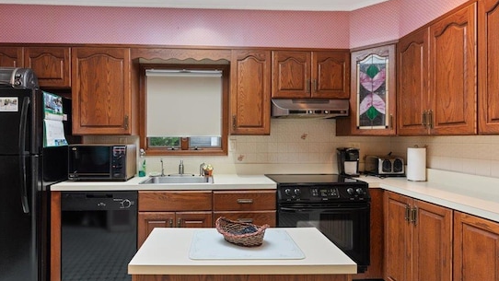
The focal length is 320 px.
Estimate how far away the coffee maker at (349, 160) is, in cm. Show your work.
Opposite edges: (348, 147), (348, 176)
Physical span ≈ 28.4 cm
Span in the image = 176 − 147 = 29 px
Distance = focal length × physical span ÷ span in the image = 320 × 28.4 ÷ 29 = 313.4 cm
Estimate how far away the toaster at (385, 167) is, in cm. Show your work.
Opposite edges: (364, 166), (405, 165)
Physical span ≈ 39.1 cm
Span in the image = √((405 − 364)² + (166 − 165)²) = 41 px
Distance = focal length × physical span ÷ span in the image = 320 × 39.1 ÷ 41 = 305.2 cm
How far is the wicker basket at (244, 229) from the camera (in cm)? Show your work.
Opposite edges: (215, 226), (264, 235)
Physical span ≈ 20.0 cm
Span in the image = √((264 − 215)² + (235 − 226)²) = 50 px
Distance = focal length × physical span ÷ span in the image = 320 × 20.0 ÷ 50 = 128.0 cm
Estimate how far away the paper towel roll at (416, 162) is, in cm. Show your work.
Opposite edges: (416, 146), (416, 181)
Physical span ≈ 29.9 cm
Span in the image = 181 − 146 = 35 px
Distance = focal length × physical span ÷ span in the image = 320 × 29.9 ÷ 35 = 273.4 cm
